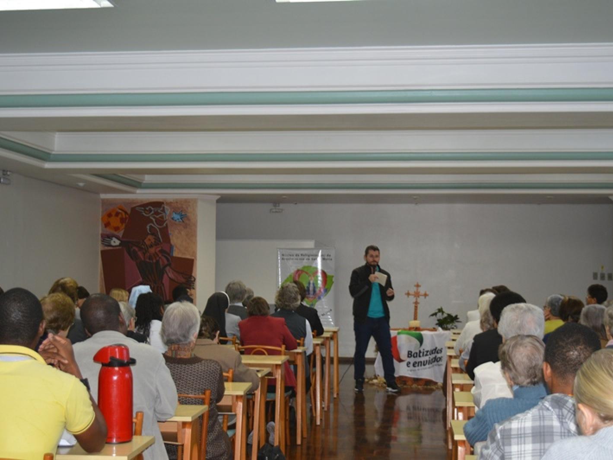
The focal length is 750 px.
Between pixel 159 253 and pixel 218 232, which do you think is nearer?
pixel 159 253

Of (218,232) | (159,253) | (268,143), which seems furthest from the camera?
(218,232)

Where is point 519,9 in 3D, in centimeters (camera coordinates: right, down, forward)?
(115, -119, 409)

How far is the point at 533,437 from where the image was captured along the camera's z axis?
100.0 inches

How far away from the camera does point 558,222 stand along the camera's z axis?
12.2 meters

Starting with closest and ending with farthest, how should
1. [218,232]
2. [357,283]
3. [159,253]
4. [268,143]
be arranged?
[268,143], [357,283], [159,253], [218,232]

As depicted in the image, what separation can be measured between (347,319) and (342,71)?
8.09 m

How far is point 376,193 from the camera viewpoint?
9698 mm

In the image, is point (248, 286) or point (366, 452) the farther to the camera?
point (248, 286)

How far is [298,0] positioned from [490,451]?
8.01 ft

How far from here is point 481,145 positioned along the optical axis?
7.22m

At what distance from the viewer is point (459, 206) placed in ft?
40.8

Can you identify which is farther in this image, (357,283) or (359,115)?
(357,283)

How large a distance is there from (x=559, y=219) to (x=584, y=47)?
26.1 feet

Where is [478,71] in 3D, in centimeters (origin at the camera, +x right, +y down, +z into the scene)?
(110, -101, 482)

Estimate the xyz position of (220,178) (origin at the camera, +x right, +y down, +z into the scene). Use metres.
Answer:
(-1.09, -0.65, 9.54)

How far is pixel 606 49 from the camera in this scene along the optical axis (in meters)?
4.69

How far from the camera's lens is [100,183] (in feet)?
30.4

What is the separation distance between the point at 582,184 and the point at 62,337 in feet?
25.9

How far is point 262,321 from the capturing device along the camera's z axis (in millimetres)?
6268

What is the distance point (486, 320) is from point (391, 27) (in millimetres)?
2269

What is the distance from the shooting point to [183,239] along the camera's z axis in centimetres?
1056

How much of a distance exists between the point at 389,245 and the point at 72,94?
8040mm
